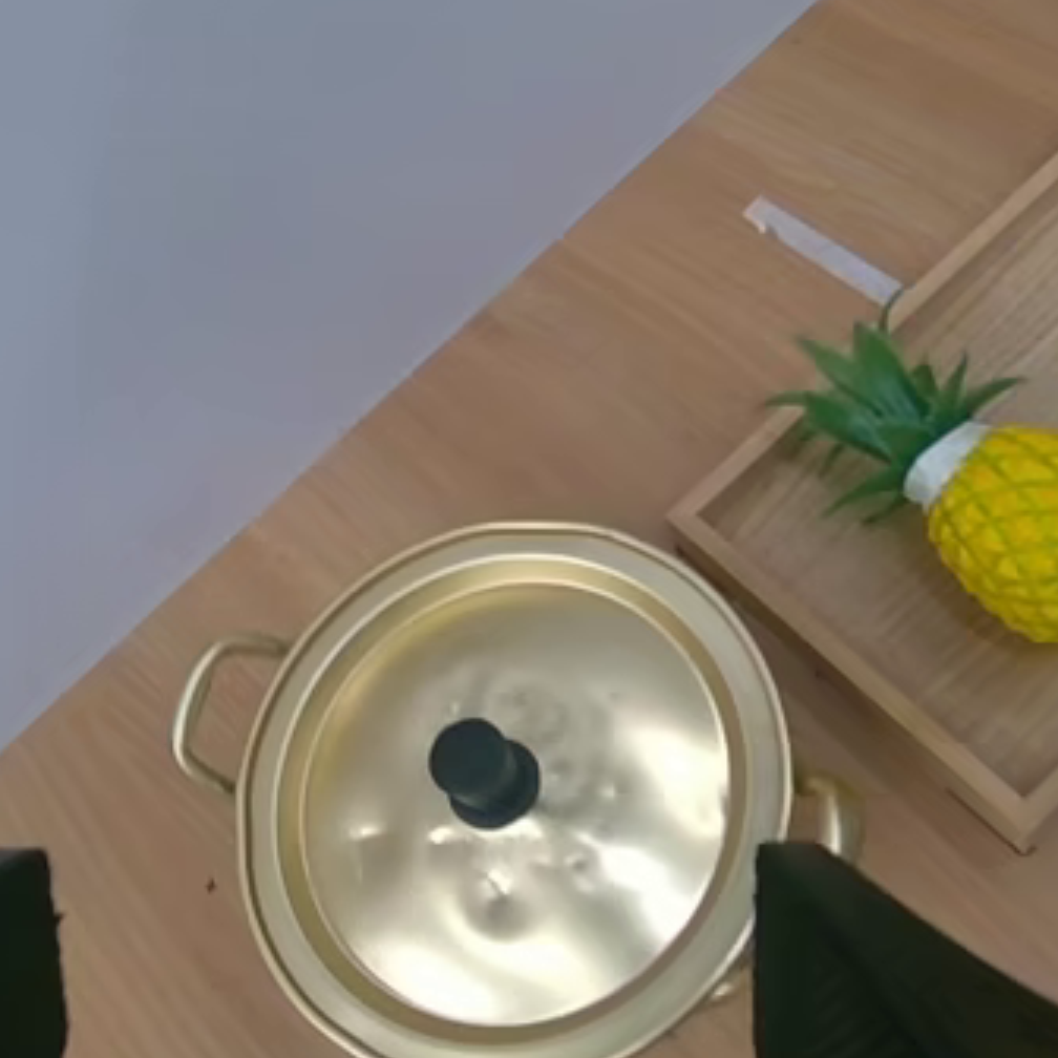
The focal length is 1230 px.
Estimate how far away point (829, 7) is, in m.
0.545
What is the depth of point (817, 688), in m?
0.422
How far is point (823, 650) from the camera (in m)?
0.401
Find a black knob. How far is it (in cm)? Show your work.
Position in the image: (480, 769)
Endpoints: (455, 725), (518, 819)
Apparent span = √((518 − 455)² + (819 − 725)²) = 113 px
True span ≈ 3.3 cm
Depth = focal length × true span / apparent span = 1230 × 3.3 / 113 = 35.9 cm
